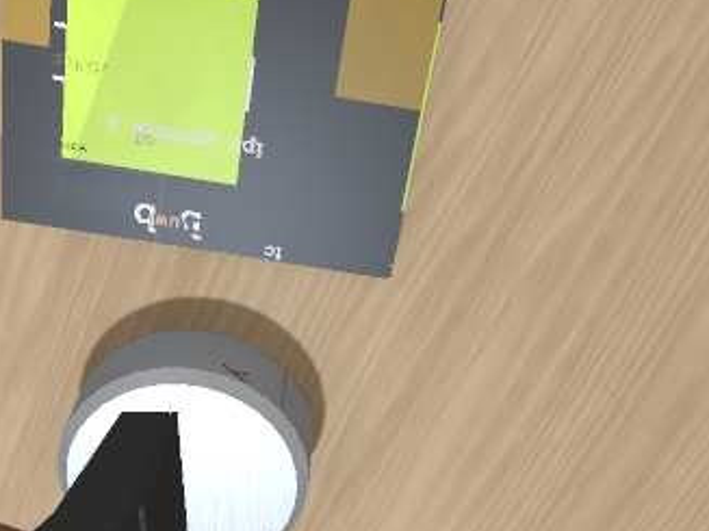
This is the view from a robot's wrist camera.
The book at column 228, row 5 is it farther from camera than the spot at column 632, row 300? No
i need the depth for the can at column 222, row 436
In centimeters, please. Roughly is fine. Estimated at 35 centimeters.
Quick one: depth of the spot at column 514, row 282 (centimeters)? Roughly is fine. I'd estimate 37 centimeters.
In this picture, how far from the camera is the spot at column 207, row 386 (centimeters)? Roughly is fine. The spot at column 207, row 386 sits about 35 centimeters away.
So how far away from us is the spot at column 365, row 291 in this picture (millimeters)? I'd say 371 millimeters.
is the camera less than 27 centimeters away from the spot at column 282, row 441 No
